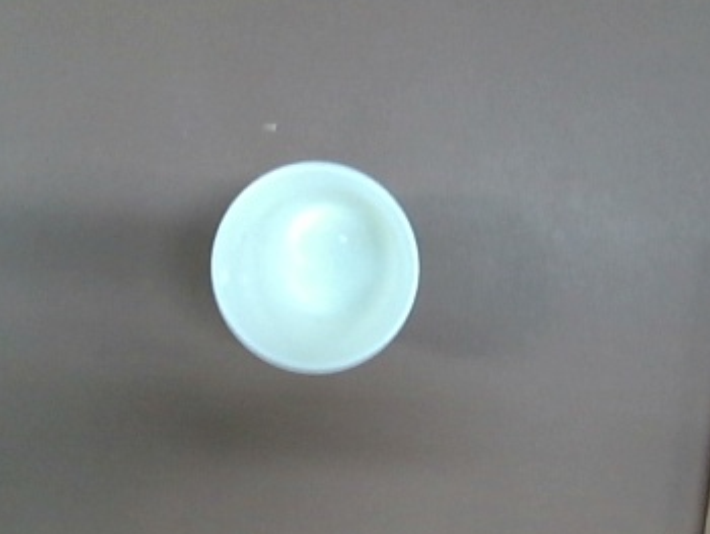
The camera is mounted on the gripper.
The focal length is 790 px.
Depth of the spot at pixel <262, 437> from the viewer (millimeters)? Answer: 373mm.
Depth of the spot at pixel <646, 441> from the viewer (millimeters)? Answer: 364mm.
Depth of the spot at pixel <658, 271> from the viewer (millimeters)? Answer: 361mm.
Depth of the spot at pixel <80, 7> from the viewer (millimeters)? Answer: 370mm.
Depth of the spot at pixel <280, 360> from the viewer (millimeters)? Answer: 292mm.
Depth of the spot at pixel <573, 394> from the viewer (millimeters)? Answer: 365mm.
